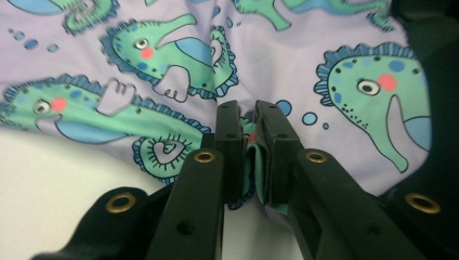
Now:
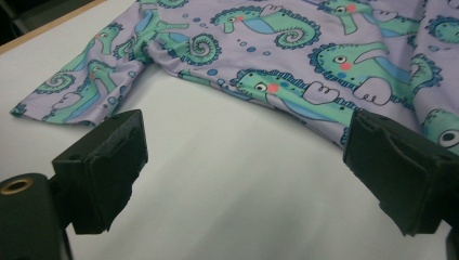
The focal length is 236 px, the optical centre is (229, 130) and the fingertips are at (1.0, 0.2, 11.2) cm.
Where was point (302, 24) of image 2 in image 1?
out of view
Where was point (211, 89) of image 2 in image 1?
out of view
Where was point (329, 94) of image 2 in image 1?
[126, 94]
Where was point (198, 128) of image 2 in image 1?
out of view
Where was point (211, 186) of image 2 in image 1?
out of view
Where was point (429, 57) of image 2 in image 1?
[226, 34]
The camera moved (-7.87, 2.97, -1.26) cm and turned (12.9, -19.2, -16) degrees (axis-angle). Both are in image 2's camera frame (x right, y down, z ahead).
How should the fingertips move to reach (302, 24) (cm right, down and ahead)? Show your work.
Same point in image 1: out of view, so can't triangulate
Depth ≈ 22.3 cm
Right of the camera = (x - centre x) * depth / focal length = (302 - 229) * 22.3 / 236 = 6.9 cm
Down from the camera = (y - centre y) * depth / focal length = (24 - 130) * 22.3 / 236 = -10.0 cm
Offset = (right, down, depth) - fingertips = (6.9, -10.0, 22.3) - (1.0, 0.2, 11.2) = (5.9, -10.2, 11.1) cm
Is that point where the fingertips would close? no
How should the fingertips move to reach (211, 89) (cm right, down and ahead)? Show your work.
Same point in image 1: out of view, so can't triangulate
Depth ≈ 19.2 cm
Right of the camera = (x - centre x) * depth / focal length = (211 - 229) * 19.2 / 236 = -1.5 cm
Down from the camera = (y - centre y) * depth / focal length = (89 - 130) * 19.2 / 236 = -3.3 cm
Offset = (right, down, depth) - fingertips = (-1.5, -3.3, 19.2) - (1.0, 0.2, 11.2) = (-2.5, -3.5, 8.0) cm
Is that point where the fingertips would close? no
